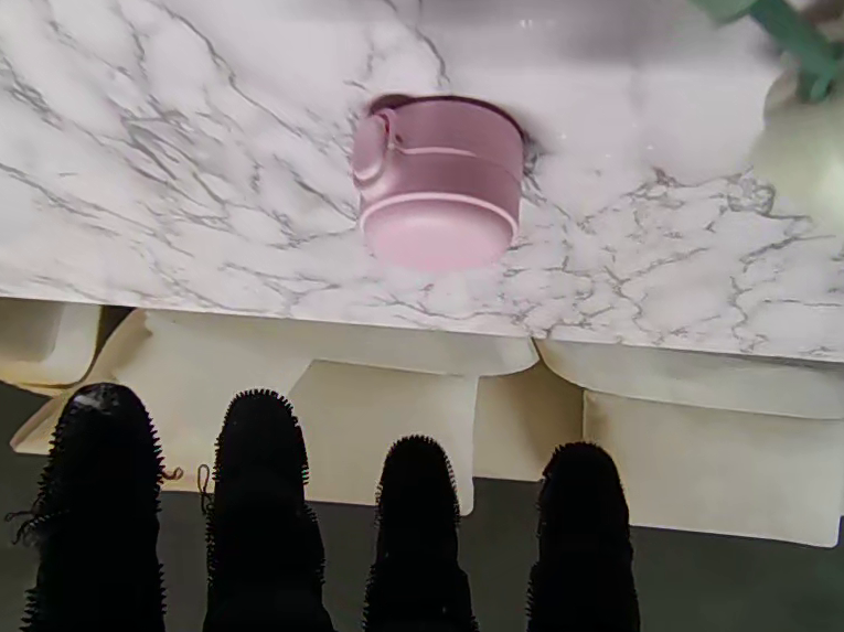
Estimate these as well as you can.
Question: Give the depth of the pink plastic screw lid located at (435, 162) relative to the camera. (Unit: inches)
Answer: Roughly 8.4 in

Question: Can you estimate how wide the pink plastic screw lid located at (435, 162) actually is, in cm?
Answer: Roughly 6.0 cm

